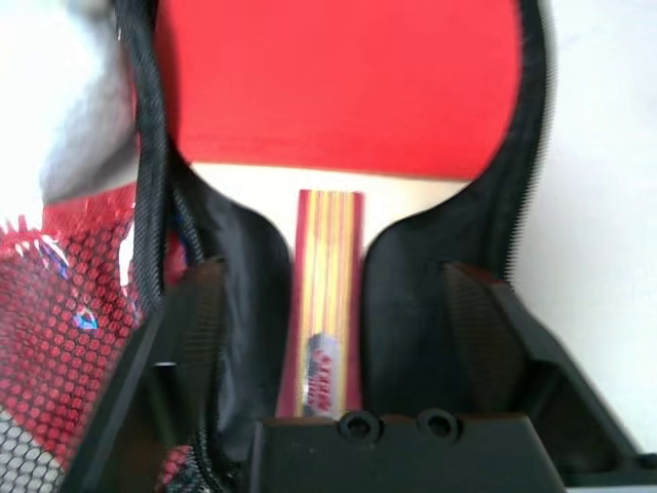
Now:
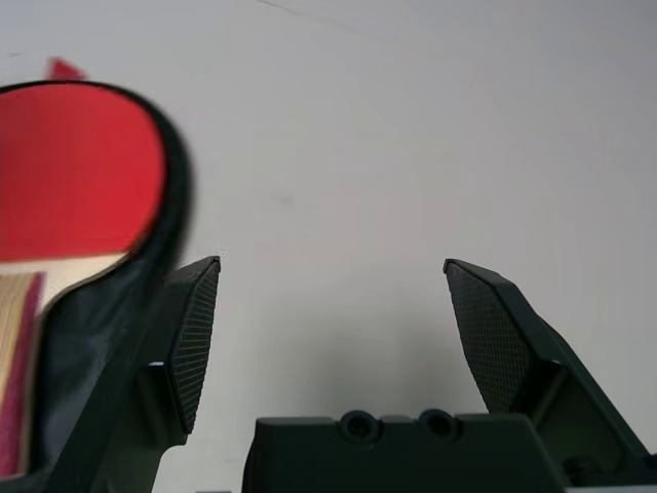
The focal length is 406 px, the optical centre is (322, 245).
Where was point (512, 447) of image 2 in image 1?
on the gripper
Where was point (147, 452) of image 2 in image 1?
on the gripper
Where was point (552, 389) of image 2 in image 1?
on the gripper
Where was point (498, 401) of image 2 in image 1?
on the gripper
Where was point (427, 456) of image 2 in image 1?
on the gripper
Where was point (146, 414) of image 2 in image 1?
on the gripper
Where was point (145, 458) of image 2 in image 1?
on the gripper
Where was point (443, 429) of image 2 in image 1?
on the gripper
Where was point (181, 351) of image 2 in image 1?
on the gripper
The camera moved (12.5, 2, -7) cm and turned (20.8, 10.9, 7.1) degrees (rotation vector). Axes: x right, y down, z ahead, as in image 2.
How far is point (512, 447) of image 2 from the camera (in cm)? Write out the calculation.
Match in image 1: it moves with the camera, so can't triangulate
Estimated depth: about 5.9 cm
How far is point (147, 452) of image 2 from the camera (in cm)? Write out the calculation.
Match in image 1: it moves with the camera, so can't triangulate
Estimated depth: about 7.7 cm
